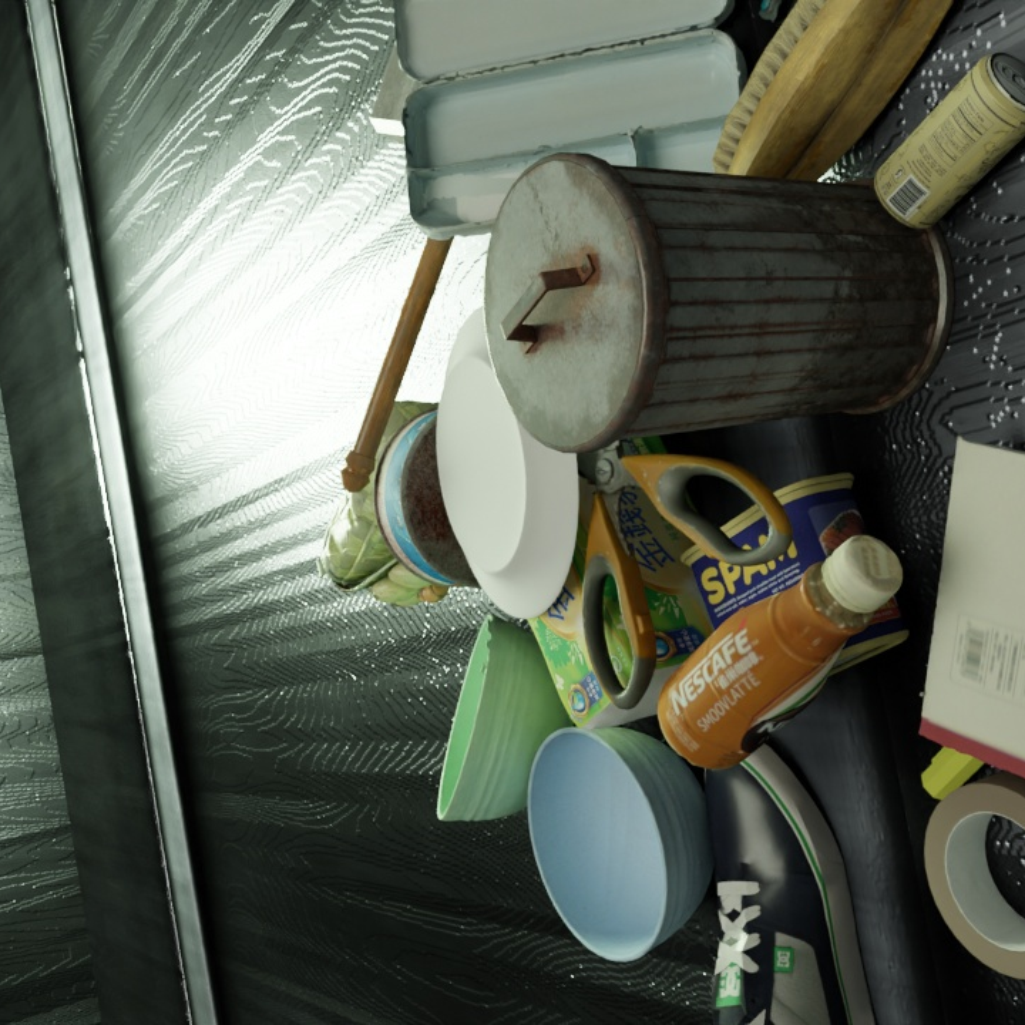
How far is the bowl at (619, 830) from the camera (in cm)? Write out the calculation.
Opposite edges: (619, 727), (619, 963)
Real size ≈ 15.3 cm
Apparent size = 963 - 727 = 236 px
Focal length ≈ 1310 px
Distance = focal length * real size / apparent size = 1310 * 15.3 / 236 = 84.9 cm
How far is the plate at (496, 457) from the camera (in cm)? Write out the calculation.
Opposite edges: (479, 309), (528, 618)
Real size ≈ 18.7 cm
Apparent size = sqrt((528 - 479)^2 + (618 - 309)^2) = 313 px
Distance = focal length * real size / apparent size = 1310 * 18.7 / 313 = 78.3 cm
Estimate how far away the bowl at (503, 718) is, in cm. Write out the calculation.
Opposite edges: (518, 624), (465, 822)
Real size ≈ 14.6 cm
Apparent size = sqrt((518 - 465)^2 + (822 - 624)^2) = 205 px
Distance = focal length * real size / apparent size = 1310 * 14.6 / 205 = 93.3 cm
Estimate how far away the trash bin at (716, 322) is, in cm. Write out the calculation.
Opposite edges: (482, 307), (950, 307)
Real size ≈ 22.4 cm
Apparent size = 950 - 482 = 468 px
Distance = focal length * real size / apparent size = 1310 * 22.4 / 468 = 62.7 cm
